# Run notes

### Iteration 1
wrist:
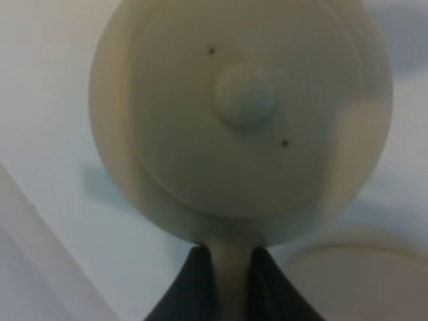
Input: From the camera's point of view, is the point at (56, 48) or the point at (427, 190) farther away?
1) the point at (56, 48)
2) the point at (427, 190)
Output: 1)
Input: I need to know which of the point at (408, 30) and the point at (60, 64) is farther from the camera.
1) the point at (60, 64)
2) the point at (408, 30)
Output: 1)
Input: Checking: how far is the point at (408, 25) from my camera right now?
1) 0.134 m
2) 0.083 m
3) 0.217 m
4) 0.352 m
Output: 1)
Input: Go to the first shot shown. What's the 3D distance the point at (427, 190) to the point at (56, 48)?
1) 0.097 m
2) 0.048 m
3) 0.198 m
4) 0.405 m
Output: 3)

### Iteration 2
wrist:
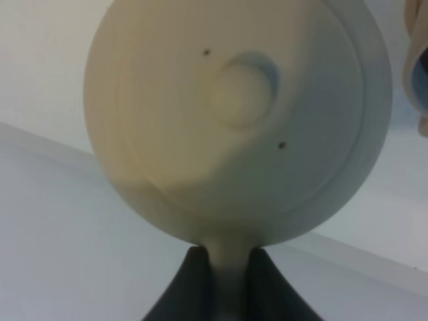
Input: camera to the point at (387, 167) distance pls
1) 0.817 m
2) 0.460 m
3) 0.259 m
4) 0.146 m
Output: 3)
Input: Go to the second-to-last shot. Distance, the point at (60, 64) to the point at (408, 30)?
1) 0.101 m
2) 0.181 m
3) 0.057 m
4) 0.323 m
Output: 2)
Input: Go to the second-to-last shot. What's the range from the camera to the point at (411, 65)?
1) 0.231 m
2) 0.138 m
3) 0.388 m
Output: 2)
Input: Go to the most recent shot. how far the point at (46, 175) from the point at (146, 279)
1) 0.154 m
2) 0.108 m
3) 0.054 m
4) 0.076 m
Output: 1)
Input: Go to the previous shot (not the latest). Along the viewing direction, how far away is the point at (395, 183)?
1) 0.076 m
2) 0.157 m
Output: 2)
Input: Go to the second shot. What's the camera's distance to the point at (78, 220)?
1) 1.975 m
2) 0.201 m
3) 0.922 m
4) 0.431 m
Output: 4)
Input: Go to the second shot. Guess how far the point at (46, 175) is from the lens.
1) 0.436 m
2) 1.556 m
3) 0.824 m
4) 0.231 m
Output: 1)
